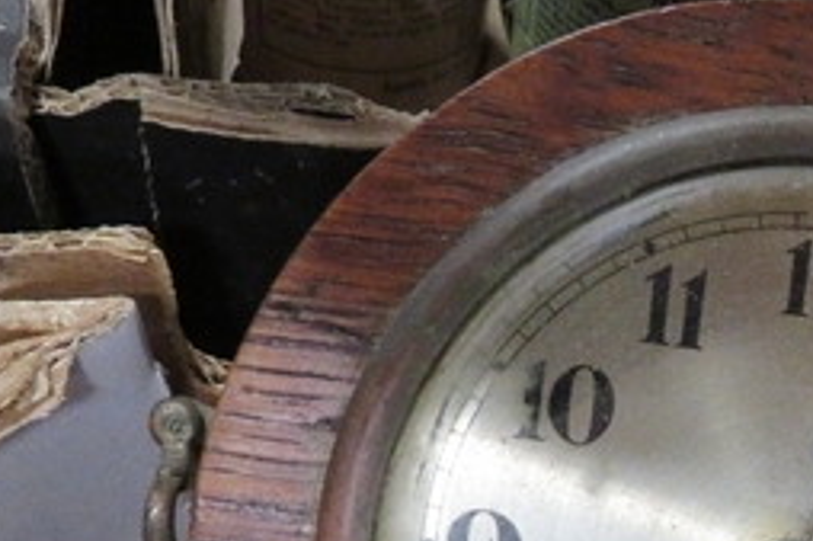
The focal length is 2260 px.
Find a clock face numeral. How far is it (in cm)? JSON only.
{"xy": [568, 404], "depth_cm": 32.8}
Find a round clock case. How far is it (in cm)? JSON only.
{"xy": [785, 500], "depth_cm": 34.0}
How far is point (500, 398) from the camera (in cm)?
32.5
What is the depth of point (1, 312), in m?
0.382
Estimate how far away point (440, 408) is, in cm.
32.2
